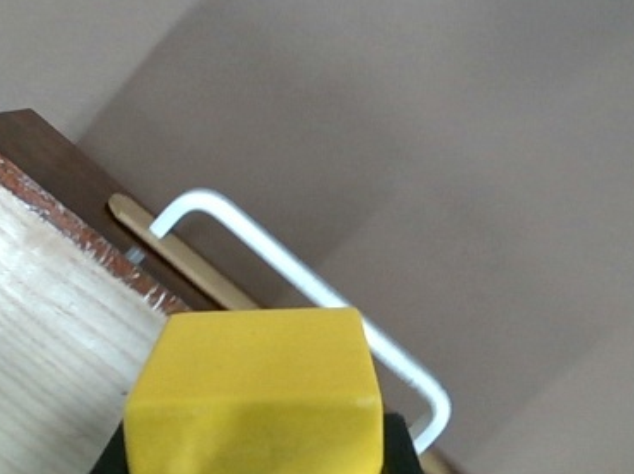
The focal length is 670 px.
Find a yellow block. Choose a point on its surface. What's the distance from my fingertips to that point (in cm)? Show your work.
Where the fingertips would meet: pixel (262, 445), depth ≈ 16.4 cm
Yellow block: pixel (255, 407), depth ≈ 12.6 cm
Ahead = object depth - fingertip depth = 12.6 - 16.4 = -3.8 cm
Right of the fingertips ≈ 0.1 cm
Down from the fingertips ≈ -2.1 cm
Total distance = √(ahead² + right² + down²) = √((-3.8)² + 0.1² + (-2.1)²) = 4.3 cm
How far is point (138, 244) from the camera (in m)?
0.276
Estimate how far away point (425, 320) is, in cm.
45.5
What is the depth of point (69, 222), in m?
0.248
